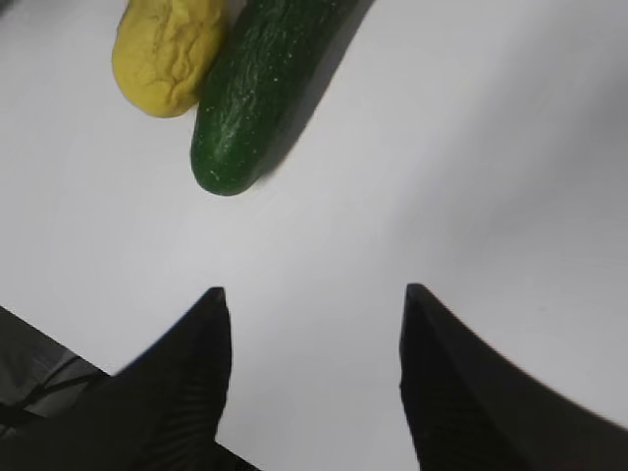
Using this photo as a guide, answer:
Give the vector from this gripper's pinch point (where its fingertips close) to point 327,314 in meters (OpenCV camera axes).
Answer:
(0.007, 0.029, 0.150)

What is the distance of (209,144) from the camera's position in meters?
0.215

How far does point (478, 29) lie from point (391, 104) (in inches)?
1.91

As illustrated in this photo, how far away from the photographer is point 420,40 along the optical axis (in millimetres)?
220

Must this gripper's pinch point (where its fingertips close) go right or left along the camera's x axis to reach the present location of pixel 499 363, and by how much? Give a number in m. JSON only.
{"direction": "right", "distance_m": 0.033}

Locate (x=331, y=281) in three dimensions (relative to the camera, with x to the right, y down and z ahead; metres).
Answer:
(0.008, 0.035, 0.265)

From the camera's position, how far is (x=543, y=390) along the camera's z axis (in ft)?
0.248

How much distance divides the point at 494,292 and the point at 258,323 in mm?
132

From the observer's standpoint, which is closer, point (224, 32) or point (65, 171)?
point (224, 32)

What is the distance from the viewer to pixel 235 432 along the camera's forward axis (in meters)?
0.311

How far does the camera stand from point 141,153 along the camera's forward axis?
274mm

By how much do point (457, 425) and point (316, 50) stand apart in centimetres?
16.3

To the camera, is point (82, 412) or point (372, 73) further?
point (372, 73)

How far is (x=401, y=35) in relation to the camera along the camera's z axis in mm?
221

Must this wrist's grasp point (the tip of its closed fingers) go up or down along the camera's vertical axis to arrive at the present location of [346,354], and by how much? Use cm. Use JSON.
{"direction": "down", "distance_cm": 5.2}

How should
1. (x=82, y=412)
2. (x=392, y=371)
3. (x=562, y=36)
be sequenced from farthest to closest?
(x=392, y=371)
(x=562, y=36)
(x=82, y=412)

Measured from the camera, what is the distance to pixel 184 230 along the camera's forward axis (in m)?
0.281

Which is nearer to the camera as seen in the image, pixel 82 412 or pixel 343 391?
pixel 82 412

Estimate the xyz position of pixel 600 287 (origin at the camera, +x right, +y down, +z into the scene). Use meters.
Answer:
(0.134, 0.033, 0.229)

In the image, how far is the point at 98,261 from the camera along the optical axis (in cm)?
30.3

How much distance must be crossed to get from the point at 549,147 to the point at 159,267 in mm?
222

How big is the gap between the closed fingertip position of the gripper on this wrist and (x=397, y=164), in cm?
13.3

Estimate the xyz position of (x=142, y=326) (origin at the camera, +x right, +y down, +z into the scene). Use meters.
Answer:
(-0.110, 0.069, 0.308)

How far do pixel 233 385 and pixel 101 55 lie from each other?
0.207 m

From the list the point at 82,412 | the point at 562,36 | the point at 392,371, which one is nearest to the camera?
the point at 82,412

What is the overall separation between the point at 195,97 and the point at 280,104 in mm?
46

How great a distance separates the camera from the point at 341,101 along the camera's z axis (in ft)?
0.775
